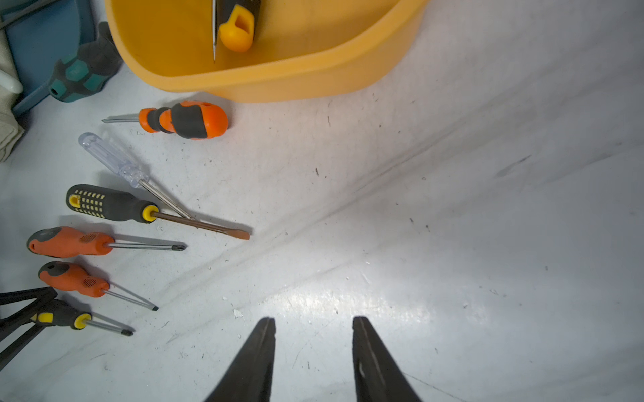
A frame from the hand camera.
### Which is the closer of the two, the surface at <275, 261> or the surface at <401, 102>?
surface at <401, 102>

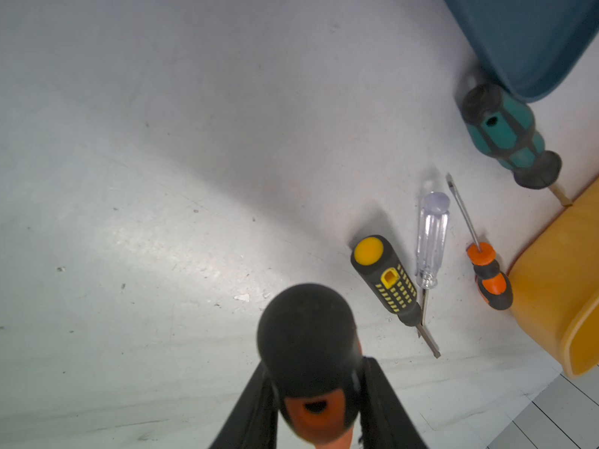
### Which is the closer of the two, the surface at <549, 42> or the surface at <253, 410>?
surface at <253, 410>

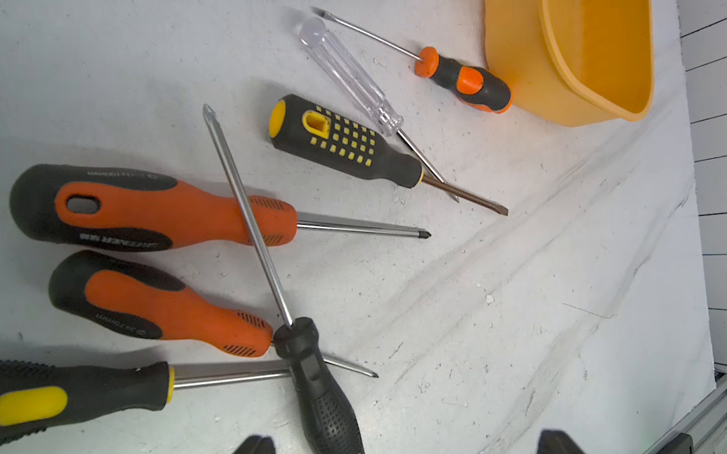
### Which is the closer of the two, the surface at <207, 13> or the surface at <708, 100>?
surface at <207, 13>

